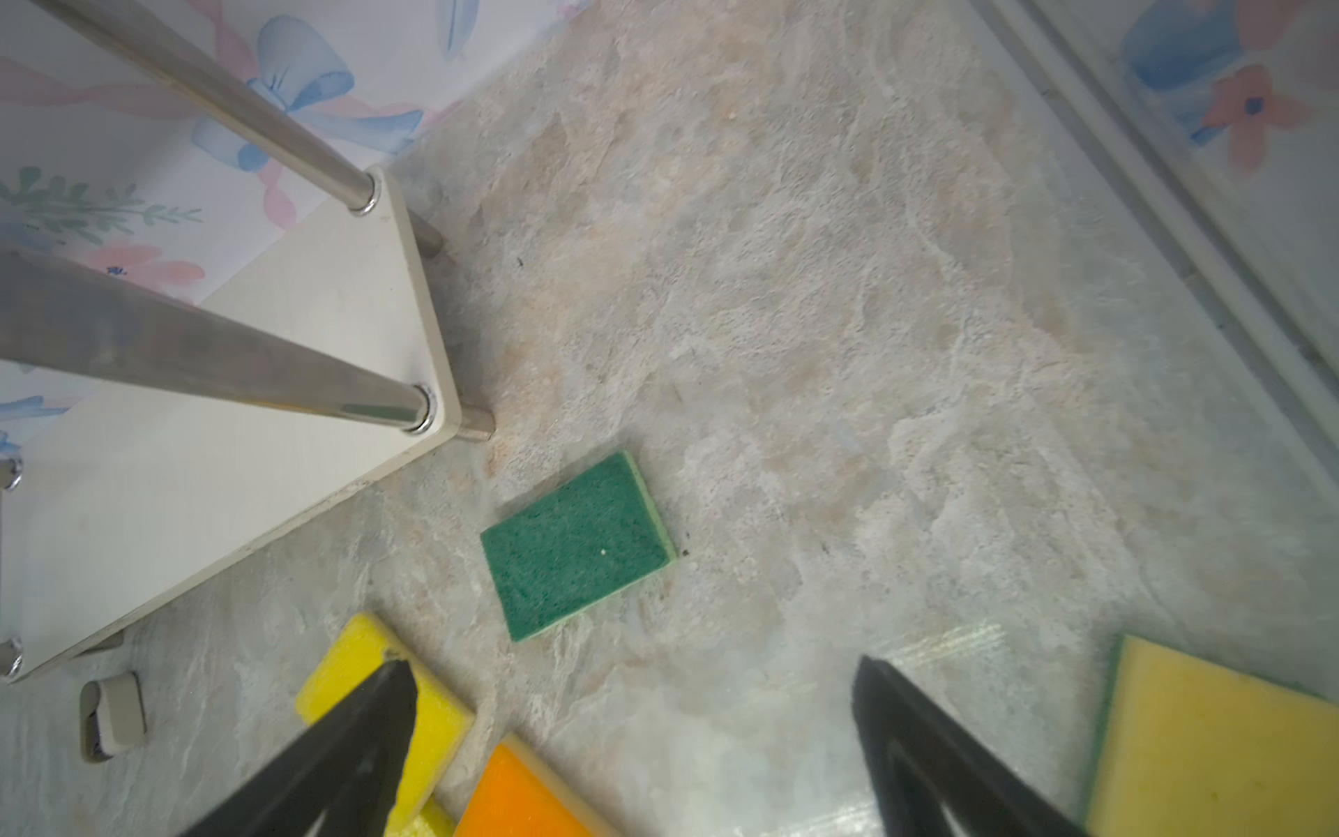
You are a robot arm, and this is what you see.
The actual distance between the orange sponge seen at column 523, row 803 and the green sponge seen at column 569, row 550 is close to 14.1 cm.
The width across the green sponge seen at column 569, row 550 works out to 6.9 cm.
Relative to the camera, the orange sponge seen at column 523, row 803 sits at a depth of 28.0 cm.
